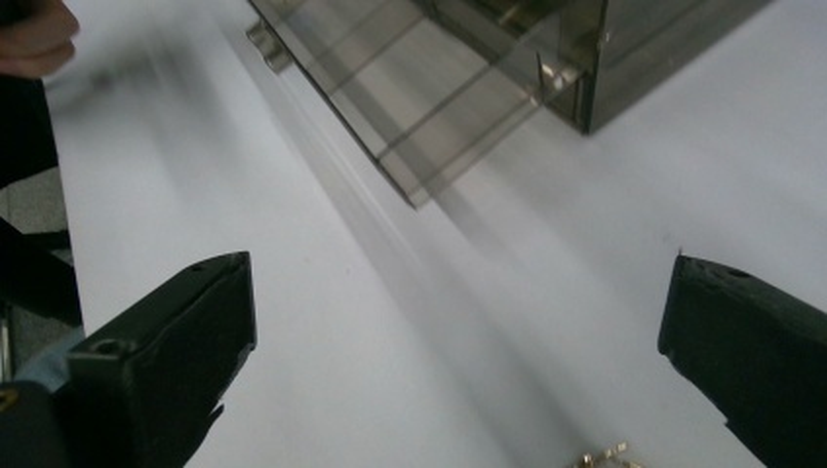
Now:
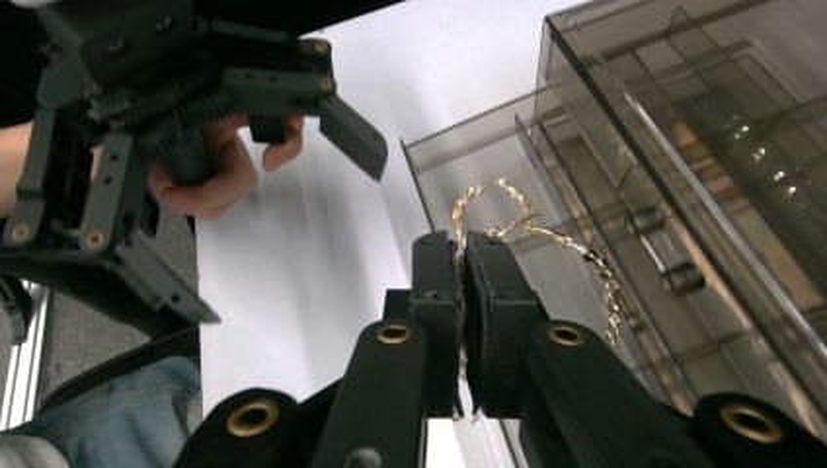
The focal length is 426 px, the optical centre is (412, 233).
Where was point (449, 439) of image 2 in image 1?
[306, 173]
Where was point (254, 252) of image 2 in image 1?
[112, 122]
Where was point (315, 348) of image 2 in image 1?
[175, 163]
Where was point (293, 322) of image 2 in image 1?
[153, 155]
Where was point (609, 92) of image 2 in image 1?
out of view
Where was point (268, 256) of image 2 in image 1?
[125, 119]
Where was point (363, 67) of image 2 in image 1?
out of view
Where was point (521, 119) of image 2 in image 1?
out of view
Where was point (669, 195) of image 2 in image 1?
out of view
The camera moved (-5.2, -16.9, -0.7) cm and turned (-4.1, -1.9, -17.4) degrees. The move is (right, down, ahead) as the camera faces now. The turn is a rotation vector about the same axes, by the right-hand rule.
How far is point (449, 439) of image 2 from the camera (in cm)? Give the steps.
Same point in image 1: (306, 173)
Lens distortion: small
Corrected for the turn = (306, 173) rotated by (4.1, 1.9, 17.4) degrees = (347, 115)
Disparity in y = 115 - 439 = -324 px
Pixels from centre = 115 - 233 = -118 px
Depth = (focal length * move down - pixels from centre * move ahead) / disparity = (426 * (-16.9) - (-118) * (-0.7)) / (-324) = (-7199.4 - 82.6) / (-324) = -7282 / (-324) = 22.5 cm
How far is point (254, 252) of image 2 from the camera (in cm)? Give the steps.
Same point in image 1: (112, 122)
Lens distortion: small
Corrected for the turn = (112, 122) rotated by (4.1, 1.9, 17.4) degrees = (176, 8)
Disparity in y = 8 - 252 = -244 px
Pixels from centre = 8 - 233 = -225 px
Depth = (focal length * move down - pixels from centre * move ahead) / disparity = (426 * (-16.9) - (-225) * (-0.7)) / (-244) = (-7199.4 - 157.5) / (-244) = -7356.9 / (-244) = 30.2 cm
